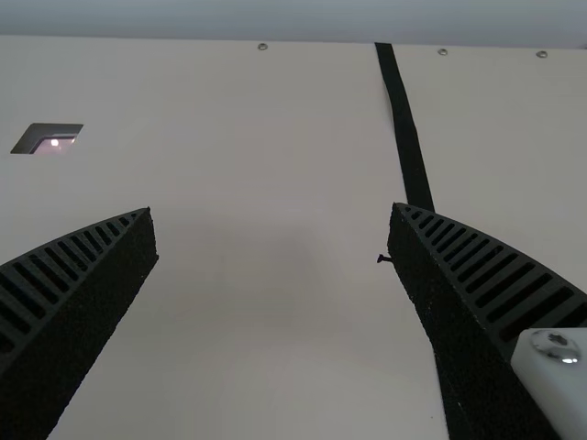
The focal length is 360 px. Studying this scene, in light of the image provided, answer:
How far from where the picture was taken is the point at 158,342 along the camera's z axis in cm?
26.5

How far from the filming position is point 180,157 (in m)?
0.379

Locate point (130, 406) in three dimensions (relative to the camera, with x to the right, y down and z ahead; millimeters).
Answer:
(-110, 126, 239)

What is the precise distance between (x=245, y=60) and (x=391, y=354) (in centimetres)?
41.4

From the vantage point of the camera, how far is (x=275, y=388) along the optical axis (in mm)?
247

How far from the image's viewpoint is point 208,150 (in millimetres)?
385

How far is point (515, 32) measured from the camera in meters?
0.536

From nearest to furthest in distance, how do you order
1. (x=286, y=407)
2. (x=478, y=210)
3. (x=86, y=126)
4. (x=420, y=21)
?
1. (x=286, y=407)
2. (x=478, y=210)
3. (x=86, y=126)
4. (x=420, y=21)

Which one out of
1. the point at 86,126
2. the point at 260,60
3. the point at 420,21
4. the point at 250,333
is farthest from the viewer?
the point at 420,21

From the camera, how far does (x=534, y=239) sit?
31.8cm

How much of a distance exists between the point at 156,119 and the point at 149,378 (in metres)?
0.287

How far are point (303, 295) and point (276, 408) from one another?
83 mm

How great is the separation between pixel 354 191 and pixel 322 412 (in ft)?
0.645

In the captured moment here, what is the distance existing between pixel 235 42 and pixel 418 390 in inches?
19.48

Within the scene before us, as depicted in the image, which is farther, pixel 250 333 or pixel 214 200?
pixel 214 200

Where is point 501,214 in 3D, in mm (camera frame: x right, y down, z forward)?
(194, -5, 335)

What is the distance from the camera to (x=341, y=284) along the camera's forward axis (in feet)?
0.960

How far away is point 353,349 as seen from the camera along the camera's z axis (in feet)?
0.860

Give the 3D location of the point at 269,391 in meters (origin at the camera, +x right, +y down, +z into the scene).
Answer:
(-0.017, 0.118, 0.245)

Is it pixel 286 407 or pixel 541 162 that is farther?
pixel 541 162

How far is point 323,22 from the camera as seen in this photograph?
21.15 inches

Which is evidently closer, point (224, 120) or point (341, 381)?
point (341, 381)

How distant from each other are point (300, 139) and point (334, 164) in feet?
0.169
